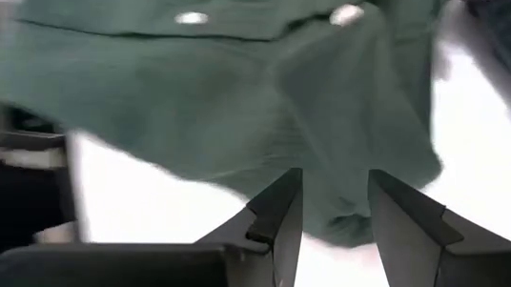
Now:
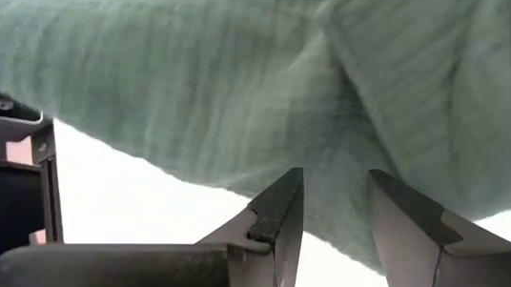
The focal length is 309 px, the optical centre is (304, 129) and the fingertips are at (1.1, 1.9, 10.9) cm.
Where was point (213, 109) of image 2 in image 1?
[205, 124]
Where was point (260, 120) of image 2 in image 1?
[241, 131]
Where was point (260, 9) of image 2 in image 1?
[232, 54]
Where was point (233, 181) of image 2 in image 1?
[218, 177]
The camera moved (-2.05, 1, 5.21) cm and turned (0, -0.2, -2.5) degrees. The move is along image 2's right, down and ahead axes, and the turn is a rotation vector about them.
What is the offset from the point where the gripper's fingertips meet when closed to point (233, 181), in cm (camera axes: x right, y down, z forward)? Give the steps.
Match in image 1: (218, 177)
Lens distortion: small
Without the rotation = (218, 177) rotated by (0, 0.2, 2.5) degrees = (217, 173)
Parallax in x = 217 - 233 = -16 px
Pixels from centre = 217 - 304 = -87 px
Depth = (focal length * move right - pixels from centre * move ahead) / parallax = (309 * (-2.05) - (-87) * 5.21) / (-16) = (-633.45 - (-453.27)) / (-16) = -180.18 / (-16) = 11.3 cm
Right of the camera = (x - centre x) * depth / focal length = (233 - 304) * 11.3 / 309 = -2.6 cm
Down from the camera = (y - centre y) * depth / focal length = (181 - 129) * 11.3 / 309 = 1.9 cm
From the fingertips = (right, down, depth) - fingertips = (-2.6, 1.9, 11.3) - (1.1, 1.9, 10.9) = (-3.7, 0.0, 0.4) cm
Between the fingers? maybe
